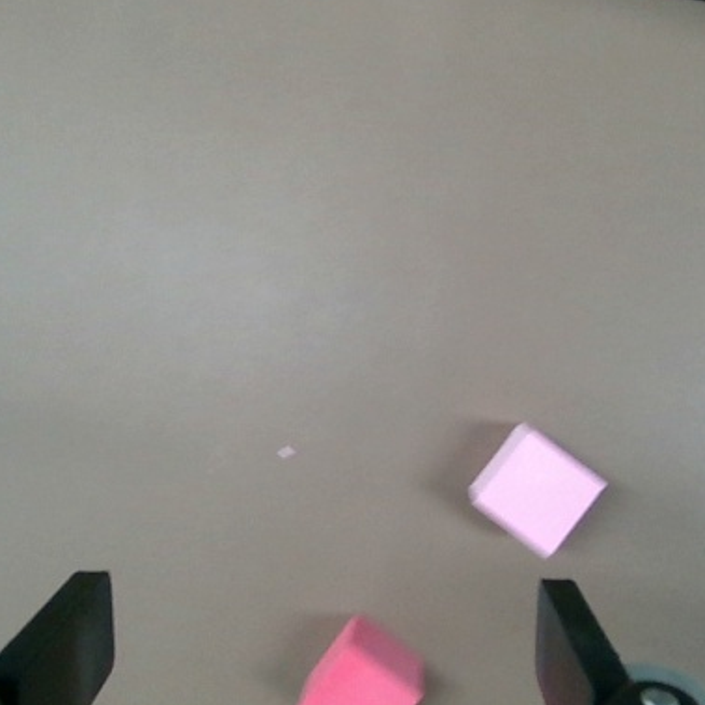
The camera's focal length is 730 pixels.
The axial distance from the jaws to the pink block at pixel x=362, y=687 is 296 millimetres.
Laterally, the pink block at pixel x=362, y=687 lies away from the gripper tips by 4 millimetres right.
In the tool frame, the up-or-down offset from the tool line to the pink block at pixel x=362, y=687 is 193 millimetres down.
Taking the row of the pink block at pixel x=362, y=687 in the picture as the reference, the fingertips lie above it.
